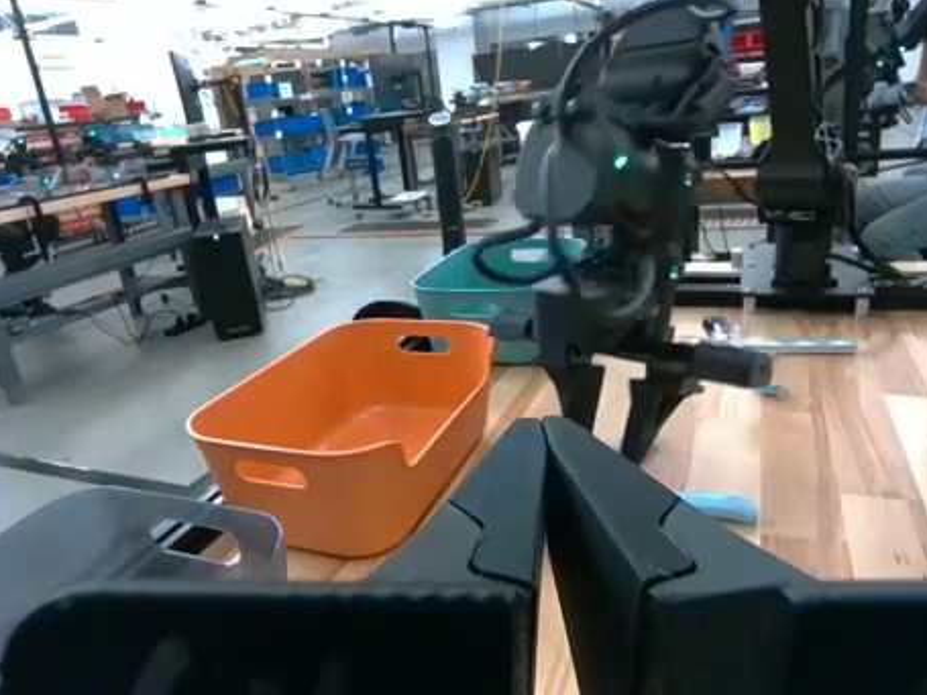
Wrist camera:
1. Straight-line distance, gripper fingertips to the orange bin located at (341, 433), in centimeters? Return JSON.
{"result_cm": 43.2}
